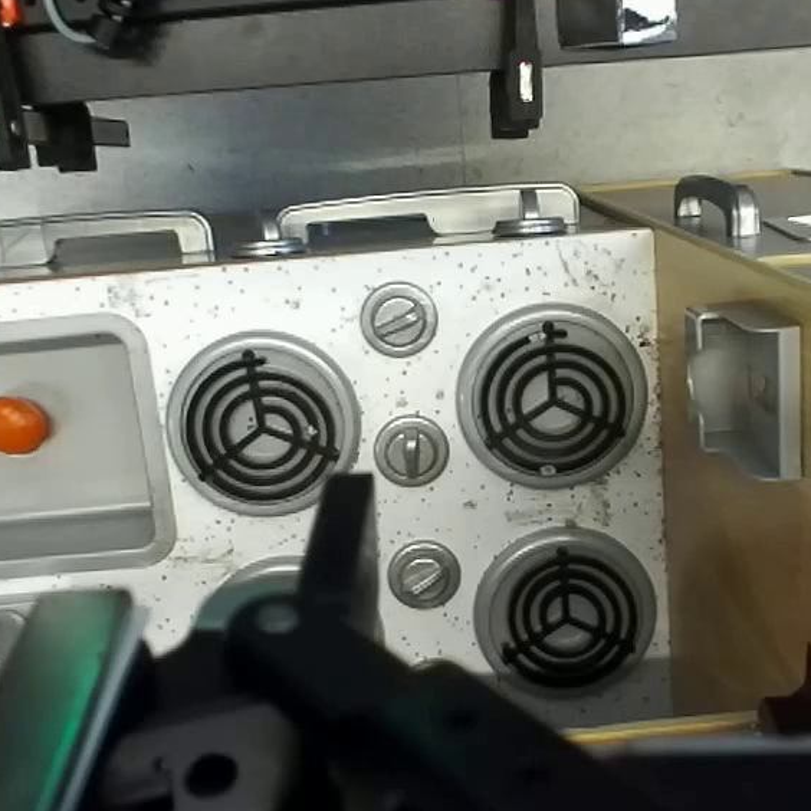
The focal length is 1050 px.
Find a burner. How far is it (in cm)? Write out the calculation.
Pixel: (262, 400)
Edge pixels: (168, 424), (357, 424)
Size in pixels = 357 - 168 = 189 px
Actual size ≈ 12.8 cm
Depth = focal length * actual size / size in pixels = 1050 * 12.8 / 189 = 71.1 cm
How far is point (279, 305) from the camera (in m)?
0.717
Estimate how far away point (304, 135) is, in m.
1.221
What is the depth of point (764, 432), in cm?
48.2
